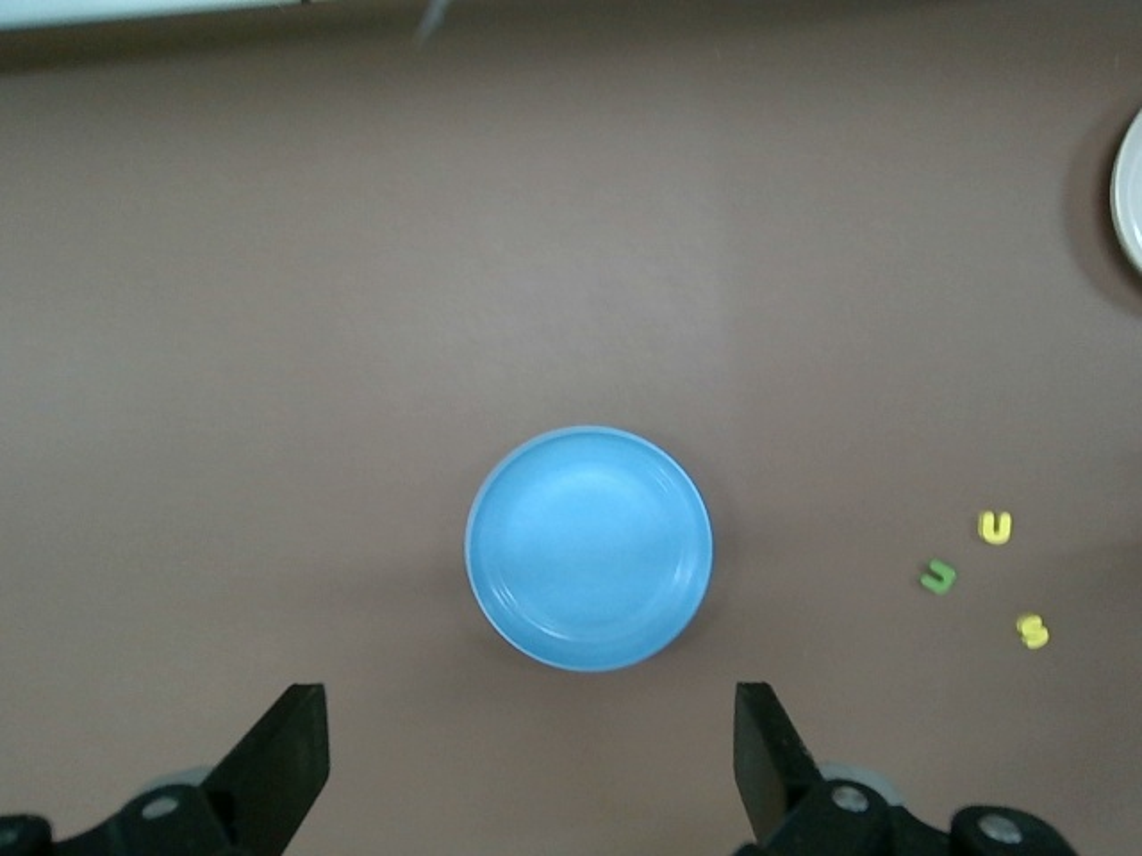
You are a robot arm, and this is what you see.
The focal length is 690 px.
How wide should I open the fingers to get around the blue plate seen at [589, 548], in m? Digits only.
0.198
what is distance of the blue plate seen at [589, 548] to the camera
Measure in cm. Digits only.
57.5
